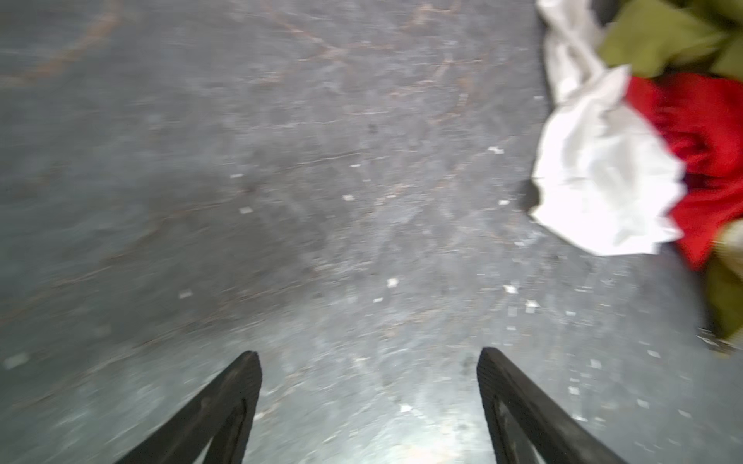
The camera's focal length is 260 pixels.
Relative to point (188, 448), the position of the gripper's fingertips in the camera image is higher.
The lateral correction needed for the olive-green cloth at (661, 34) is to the right.
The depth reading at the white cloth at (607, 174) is 0.27 m.
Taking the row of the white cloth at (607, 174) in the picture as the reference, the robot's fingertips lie below it.
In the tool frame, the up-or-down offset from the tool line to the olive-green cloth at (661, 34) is 0.13 m up.
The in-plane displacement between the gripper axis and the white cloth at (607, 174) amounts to 0.25 m to the right and 0.01 m up.
